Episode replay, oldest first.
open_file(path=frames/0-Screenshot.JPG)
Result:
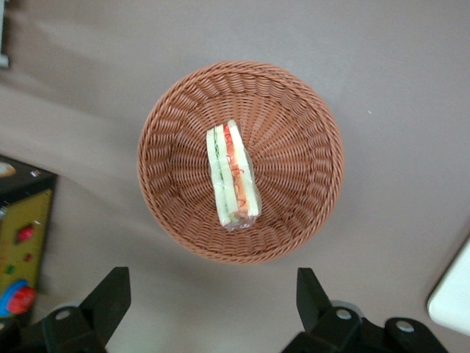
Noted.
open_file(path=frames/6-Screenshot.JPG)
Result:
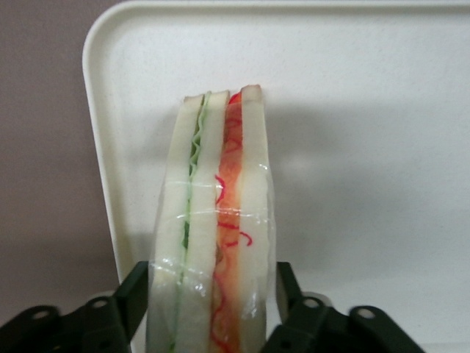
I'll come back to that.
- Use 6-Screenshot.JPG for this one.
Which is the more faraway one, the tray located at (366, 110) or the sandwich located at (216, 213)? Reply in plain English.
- Between the tray located at (366, 110) and the sandwich located at (216, 213), the greater distance from the camera belongs to the tray.
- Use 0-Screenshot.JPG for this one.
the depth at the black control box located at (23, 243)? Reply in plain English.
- From where the picture was taken, the black control box located at (23, 243) is about 44.0 cm away.
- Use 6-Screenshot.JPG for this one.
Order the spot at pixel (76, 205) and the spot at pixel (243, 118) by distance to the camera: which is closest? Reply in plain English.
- The spot at pixel (76, 205) and the spot at pixel (243, 118) differ in depth, and the closer of them is the spot at pixel (243, 118).
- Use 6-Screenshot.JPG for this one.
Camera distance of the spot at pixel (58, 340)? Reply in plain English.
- The spot at pixel (58, 340) is at a depth of 9.9 cm.
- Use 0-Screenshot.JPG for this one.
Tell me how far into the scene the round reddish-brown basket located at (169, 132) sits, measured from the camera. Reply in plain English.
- The z-distance from the camera to the round reddish-brown basket located at (169, 132) is 43.2 cm.
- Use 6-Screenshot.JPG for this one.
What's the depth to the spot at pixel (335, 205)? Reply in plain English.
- Seen from the camera, the spot at pixel (335, 205) lies at a depth of 19.5 cm.
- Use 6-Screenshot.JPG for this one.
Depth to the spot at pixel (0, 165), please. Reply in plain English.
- The scene depth at the spot at pixel (0, 165) is 18.0 cm.
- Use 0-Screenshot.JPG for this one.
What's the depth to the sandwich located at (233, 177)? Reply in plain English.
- Measured from the camera, the sandwich located at (233, 177) is 36.7 cm away.
